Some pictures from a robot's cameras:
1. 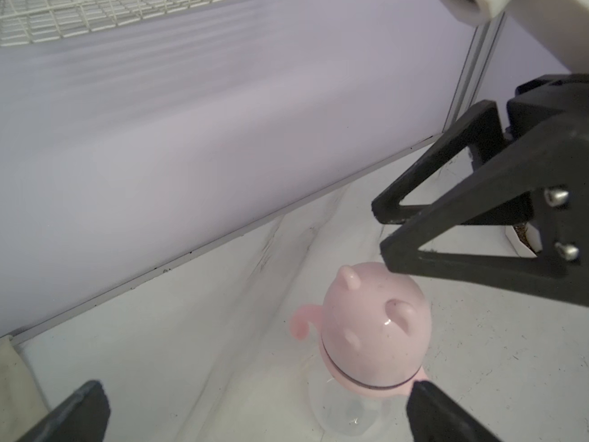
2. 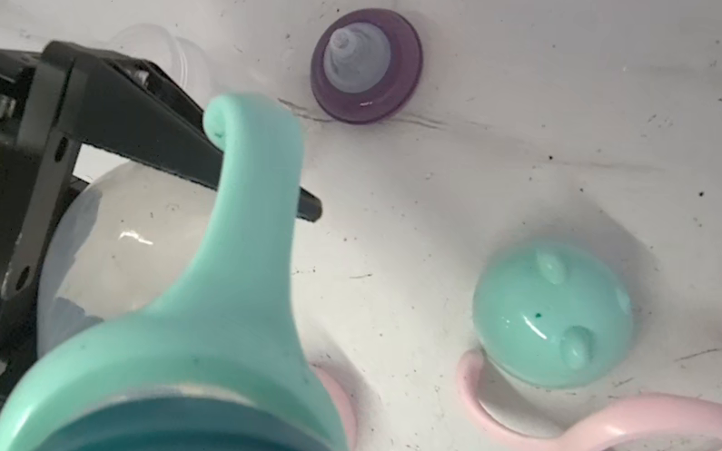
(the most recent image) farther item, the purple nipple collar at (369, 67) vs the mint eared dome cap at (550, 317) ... the purple nipple collar
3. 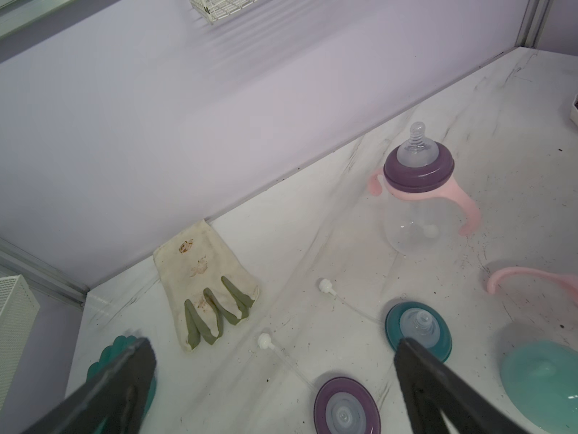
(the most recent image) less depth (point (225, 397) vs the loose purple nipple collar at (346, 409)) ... the loose purple nipple collar at (346, 409)
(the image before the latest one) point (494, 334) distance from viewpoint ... 32.5cm
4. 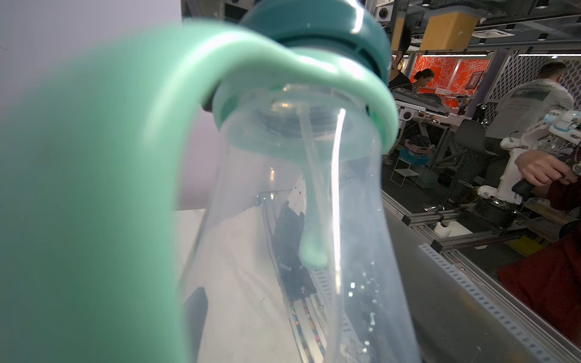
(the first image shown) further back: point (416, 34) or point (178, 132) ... point (416, 34)
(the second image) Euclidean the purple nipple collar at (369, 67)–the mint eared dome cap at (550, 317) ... 15.9cm
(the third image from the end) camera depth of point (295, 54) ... 41.9cm
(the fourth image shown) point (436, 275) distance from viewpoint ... 55.9cm
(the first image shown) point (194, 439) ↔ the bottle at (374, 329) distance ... 22.7cm
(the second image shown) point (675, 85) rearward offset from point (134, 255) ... 19.9cm
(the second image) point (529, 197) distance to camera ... 36.9cm
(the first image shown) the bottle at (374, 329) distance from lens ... 18.0cm
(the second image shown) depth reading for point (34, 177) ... 14.8cm
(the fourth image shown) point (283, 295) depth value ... 11.9cm
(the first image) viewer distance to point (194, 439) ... 28.4cm
